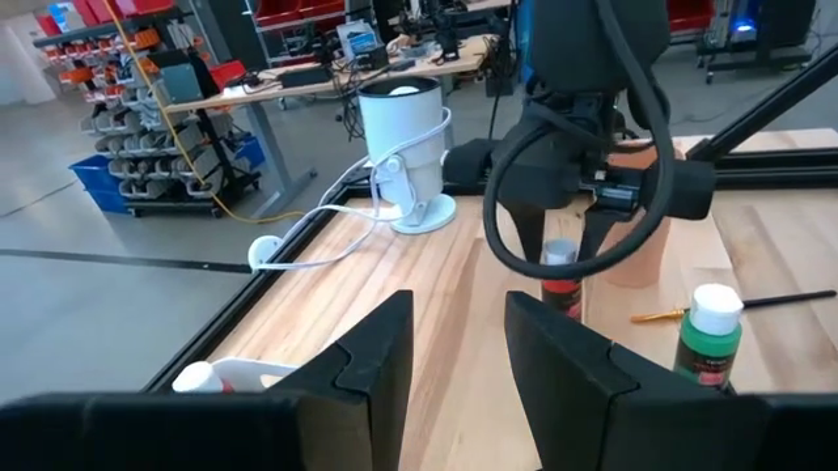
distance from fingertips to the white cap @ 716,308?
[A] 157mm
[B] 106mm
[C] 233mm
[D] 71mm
[C] 233mm

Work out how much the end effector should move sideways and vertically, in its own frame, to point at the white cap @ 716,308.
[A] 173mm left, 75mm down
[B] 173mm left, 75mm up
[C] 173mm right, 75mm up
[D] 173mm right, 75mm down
[D] 173mm right, 75mm down

